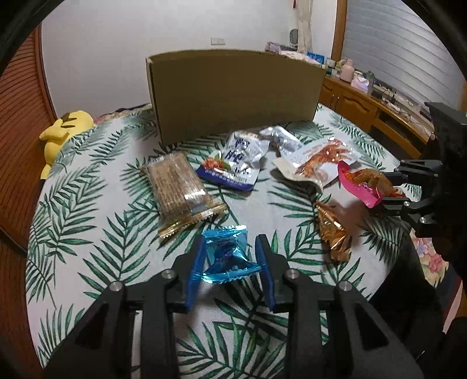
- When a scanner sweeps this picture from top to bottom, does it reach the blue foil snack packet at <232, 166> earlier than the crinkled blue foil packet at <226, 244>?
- Yes.
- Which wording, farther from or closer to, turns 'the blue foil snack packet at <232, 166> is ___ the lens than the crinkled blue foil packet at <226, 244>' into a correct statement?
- Farther from.
